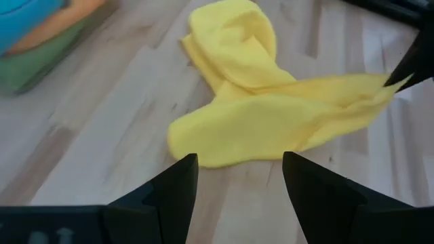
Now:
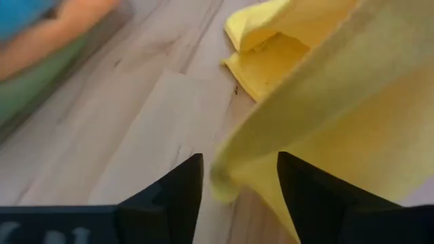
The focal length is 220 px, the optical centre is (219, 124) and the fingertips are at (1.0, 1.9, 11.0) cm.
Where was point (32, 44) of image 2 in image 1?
[55, 24]
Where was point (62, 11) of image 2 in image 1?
[74, 2]
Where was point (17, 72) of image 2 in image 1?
[41, 43]
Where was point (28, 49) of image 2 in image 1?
[53, 27]
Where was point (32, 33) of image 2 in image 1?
[55, 18]
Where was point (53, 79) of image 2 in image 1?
[63, 49]
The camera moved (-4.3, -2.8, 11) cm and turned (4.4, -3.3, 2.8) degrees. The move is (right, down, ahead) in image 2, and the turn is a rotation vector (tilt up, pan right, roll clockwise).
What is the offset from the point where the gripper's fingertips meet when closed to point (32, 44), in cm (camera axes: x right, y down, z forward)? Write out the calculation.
Match in image 1: (55, 24)
Lens distortion: small
Corrected for the turn = (55, 24) rotated by (-4.4, 3.3, -2.8) degrees = (74, 54)
Disparity in x = 74 - 32 = 42 px
Pixels from centre = 74 - 219 = -145 px
Depth = (focal length · move right - pixels from centre · move ahead) / disparity = (220 · (-4.3) - (-145) · 11) / 42 = (-946 - (-1595)) / 42 = 649 / 42 = 15.5 cm
Right of the camera ≈ -13.3 cm
Down from the camera ≈ -5.8 cm
From the fingertips = (right, down, depth) - fingertips = (-13.3, -5.8, 15.5) - (1.0, 1.9, 11.0) = (-14.3, -7.7, 4.5) cm
Between the fingers? no
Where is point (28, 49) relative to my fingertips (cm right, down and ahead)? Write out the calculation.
Match in image 1: (53, 27)
Lens distortion: small
Corrected for the turn = (53, 27) rotated by (-4.4, 3.3, -2.8) degrees = (73, 57)
Disparity in x = 73 - 28 = 45 px
Pixels from centre = 73 - 219 = -146 px
Depth = (focal length · move right - pixels from centre · move ahead) / disparity = (220 · (-4.3) - (-146) · 11) / 45 = (-946 - (-1606)) / 45 = 660 / 45 = 14.7 cm
Right of the camera ≈ -12.9 cm
Down from the camera ≈ -5.1 cm
From the fingertips = (right, down, depth) - fingertips = (-12.9, -5.1, 14.7) - (1.0, 1.9, 11.0) = (-13.9, -7.0, 3.7) cm
Between the fingers? no
